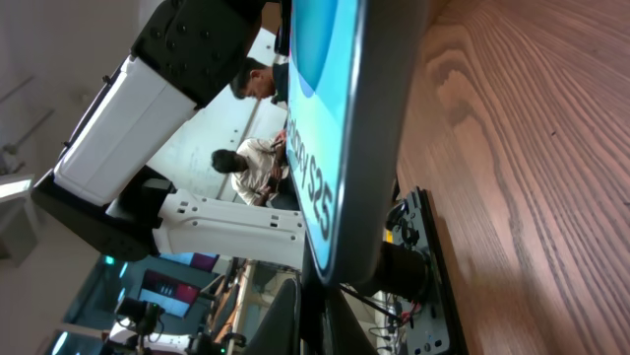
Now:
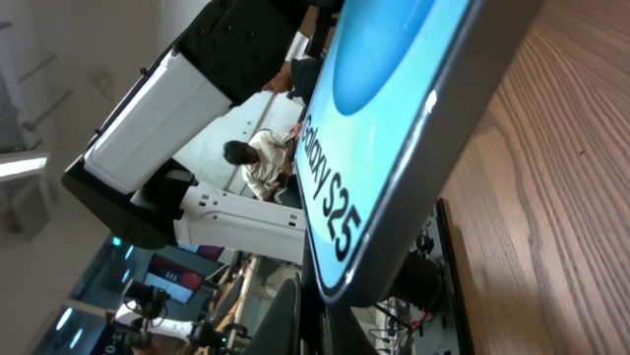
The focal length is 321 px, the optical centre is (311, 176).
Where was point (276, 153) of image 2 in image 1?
[264, 159]
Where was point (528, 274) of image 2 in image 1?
[510, 257]
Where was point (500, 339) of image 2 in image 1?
[488, 324]
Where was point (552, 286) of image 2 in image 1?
[534, 267]
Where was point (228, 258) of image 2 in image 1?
[223, 268]
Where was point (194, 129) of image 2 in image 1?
[161, 135]
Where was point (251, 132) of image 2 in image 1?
[238, 140]
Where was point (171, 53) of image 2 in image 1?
[129, 58]
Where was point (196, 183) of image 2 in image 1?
[174, 191]
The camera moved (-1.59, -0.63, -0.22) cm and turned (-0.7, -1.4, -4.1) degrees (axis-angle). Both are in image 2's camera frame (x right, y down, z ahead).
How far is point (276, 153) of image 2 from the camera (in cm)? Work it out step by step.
Same point in image 1: (264, 159)
Lens distortion: small
Without the rotation = (264, 159) rotated by (0.7, 1.4, 4.1) degrees = (273, 152)
Shift in x = 273 - 276 = -3 px, too small to triangulate
Depth ≈ 242.7 cm
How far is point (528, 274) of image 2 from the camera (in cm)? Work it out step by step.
Same point in image 1: (510, 257)
Lens distortion: small
Without the rotation = (510, 257) rotated by (0.7, 1.4, 4.1) degrees = (514, 269)
Shift in x = 514 - 528 = -14 px
Pixels from centre = 514 - 311 = 203 px
Depth = (focal length * move right - pixels from centre * move ahead) / shift = (321 * (-1.59) - 203 * (-0.22)) / (-14) = (-510.39 - (-44.66)) / (-14) = -465.73 / (-14) = 33.3 cm
